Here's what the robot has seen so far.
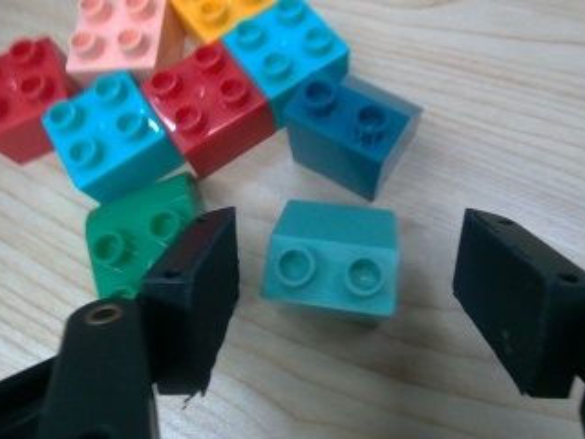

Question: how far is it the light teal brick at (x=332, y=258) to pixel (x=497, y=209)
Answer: 6.3 centimetres

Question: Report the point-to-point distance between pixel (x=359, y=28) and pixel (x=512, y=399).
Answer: 13.7 centimetres

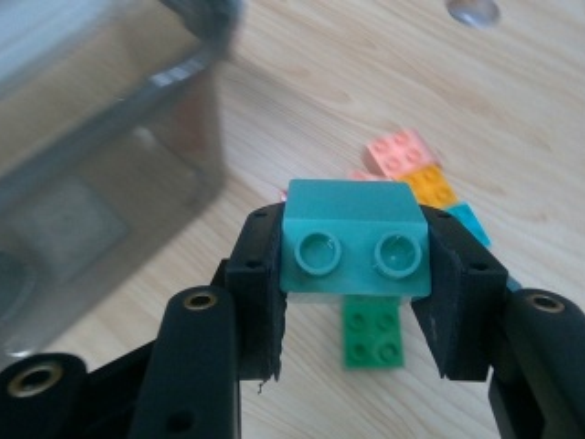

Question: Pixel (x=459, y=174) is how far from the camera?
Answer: 28.1 centimetres

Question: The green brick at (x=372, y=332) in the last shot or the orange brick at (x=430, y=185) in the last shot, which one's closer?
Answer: The green brick

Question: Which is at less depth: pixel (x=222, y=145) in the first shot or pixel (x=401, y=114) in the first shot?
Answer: Pixel (x=401, y=114) in the first shot

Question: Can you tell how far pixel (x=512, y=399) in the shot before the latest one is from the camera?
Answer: 10.6 centimetres

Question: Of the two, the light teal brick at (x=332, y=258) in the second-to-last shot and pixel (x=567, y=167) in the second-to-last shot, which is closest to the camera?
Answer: The light teal brick at (x=332, y=258) in the second-to-last shot

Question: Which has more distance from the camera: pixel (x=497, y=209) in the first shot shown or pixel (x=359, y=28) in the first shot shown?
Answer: Pixel (x=359, y=28) in the first shot shown

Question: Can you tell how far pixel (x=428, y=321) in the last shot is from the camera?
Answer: 9.1 centimetres

